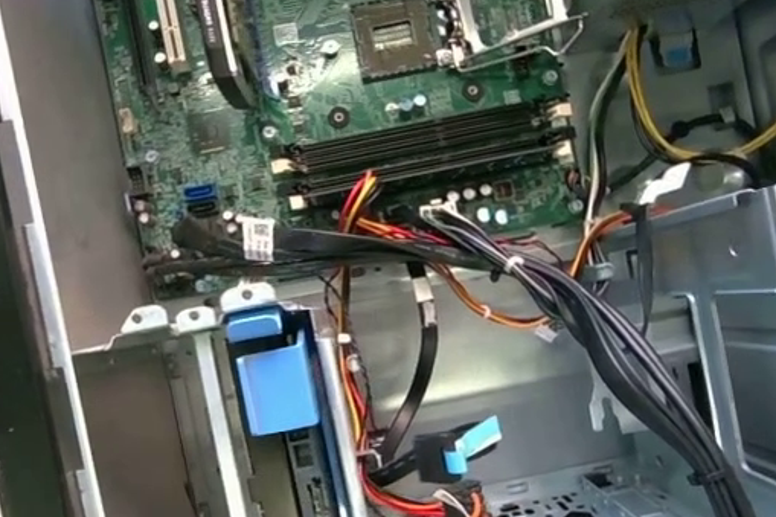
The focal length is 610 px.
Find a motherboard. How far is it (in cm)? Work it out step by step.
Pixel: (279, 72)
Endpoints: (115, 102), (563, 82)
Size in pixels = √((563 − 115)² + (102 − 82)²) = 448 px
Physical size ≈ 24.6 cm
Depth = focal length × physical size / size in pixels = 610 × 24.6 / 448 = 33.5 cm
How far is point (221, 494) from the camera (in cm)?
34.8
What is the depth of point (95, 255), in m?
0.272
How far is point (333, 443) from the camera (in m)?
0.204
